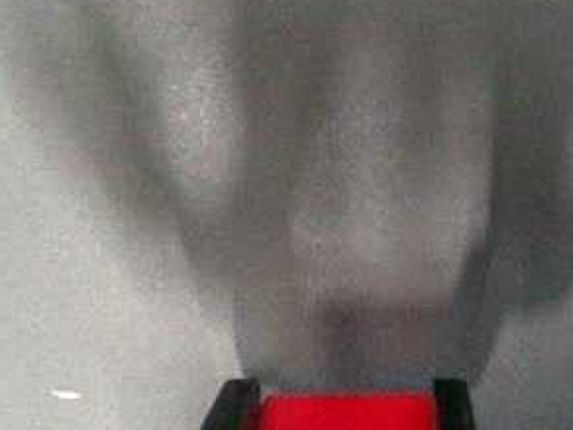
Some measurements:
Ranking the surface at (528, 395) and the surface at (24, 36) by distance from the camera, which comes out farther?
(A) the surface at (24, 36) (B) the surface at (528, 395)
B
depth from camera for the surface at (210, 71)
(A) 12.5 centimetres (B) 22.1 centimetres
A
Estimate depth: the surface at (338, 120).
(A) 12.9 centimetres (B) 22.1 centimetres
A
Give the depth of the surface at (207, 67) relative to the camera.
(A) 8.4 centimetres (B) 12.5 centimetres
B
Depth estimate for the surface at (309, 67), please.
(A) 12.4 centimetres (B) 32.8 centimetres (C) 20.2 centimetres (D) 7.6 centimetres
A
From where this photo was taken, how far away is the surface at (110, 14)?
(A) 12.1 centimetres (B) 5.5 centimetres (C) 2.5 centimetres
A
how far apart the surface at (207, 67) and the surface at (210, 71)
0.1 centimetres.
